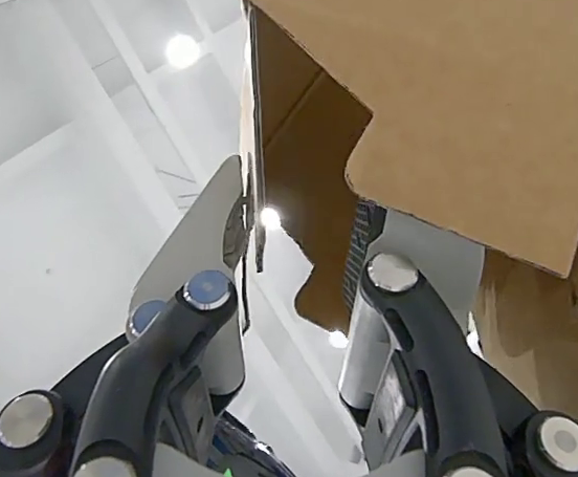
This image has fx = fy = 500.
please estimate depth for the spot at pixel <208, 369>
around 0.09 m
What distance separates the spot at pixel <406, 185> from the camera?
around 0.10 m
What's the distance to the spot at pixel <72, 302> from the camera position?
around 3.07 m
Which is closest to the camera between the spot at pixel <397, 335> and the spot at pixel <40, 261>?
the spot at pixel <397, 335>
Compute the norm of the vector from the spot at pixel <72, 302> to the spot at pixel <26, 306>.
around 0.25 m
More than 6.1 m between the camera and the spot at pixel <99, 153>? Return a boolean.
false
